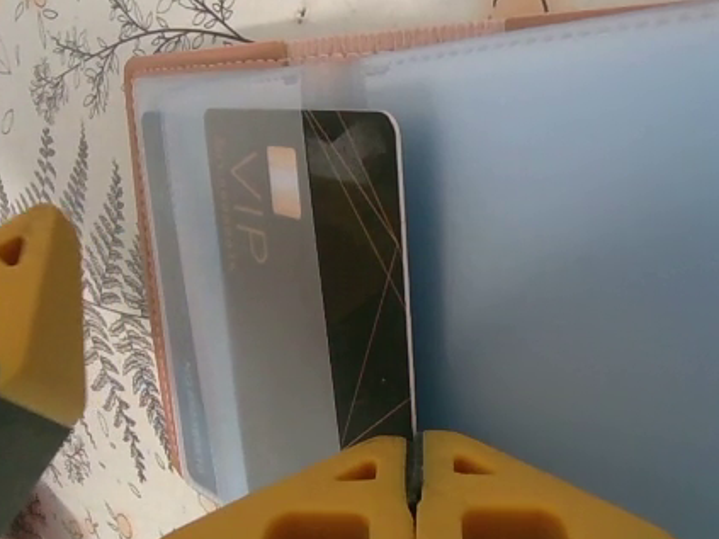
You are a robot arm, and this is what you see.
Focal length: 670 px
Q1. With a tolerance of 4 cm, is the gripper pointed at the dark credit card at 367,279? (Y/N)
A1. Y

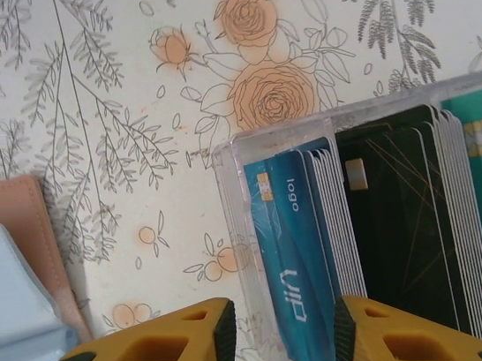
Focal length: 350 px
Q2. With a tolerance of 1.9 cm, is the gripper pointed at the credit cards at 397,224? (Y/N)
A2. N

